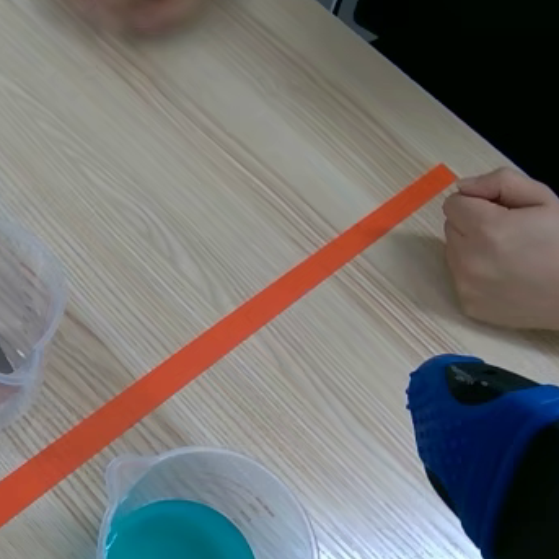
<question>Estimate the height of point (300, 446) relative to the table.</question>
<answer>Its height is 0.0 centimeters.</answer>
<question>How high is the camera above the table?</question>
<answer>The camera is at 34.7 centimeters.</answer>
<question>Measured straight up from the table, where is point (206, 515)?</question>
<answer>Its height is 4.1 centimeters.</answer>
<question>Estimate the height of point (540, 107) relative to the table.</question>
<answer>Its height is 2.4 centimeters.</answer>
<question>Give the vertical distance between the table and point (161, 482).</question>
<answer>It's 6.1 centimeters up.</answer>
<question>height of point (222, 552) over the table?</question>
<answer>Its height is 3.3 centimeters.</answer>
